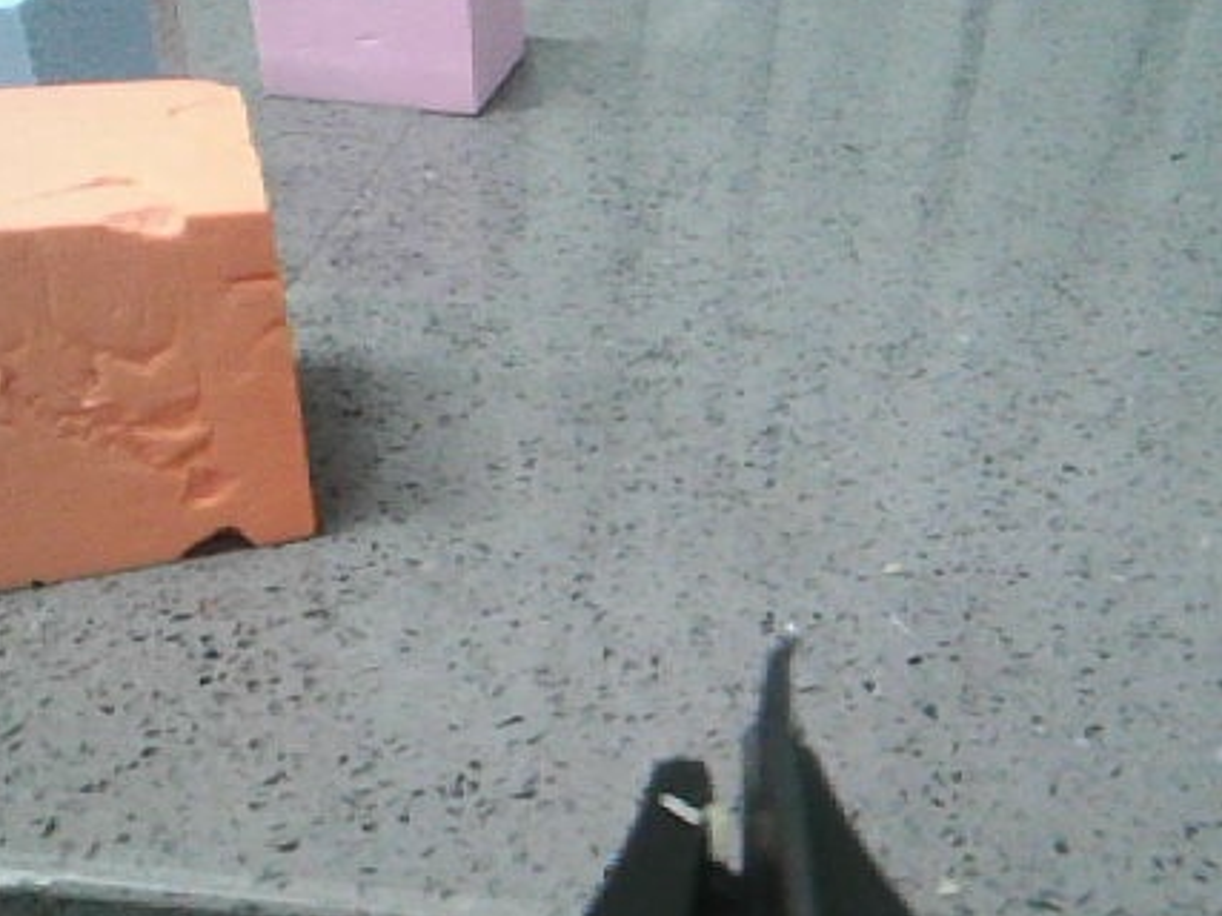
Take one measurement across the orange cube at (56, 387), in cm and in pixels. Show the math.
Actual size ~ 8.2 cm
Edge pixels: (10, 91), (87, 577)
Size in pixels = sqrt((87 - 10)**2 + (577 - 91)**2) = 492 px
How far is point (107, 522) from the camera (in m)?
0.222
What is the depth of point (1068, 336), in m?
0.312
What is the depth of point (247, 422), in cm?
22.2
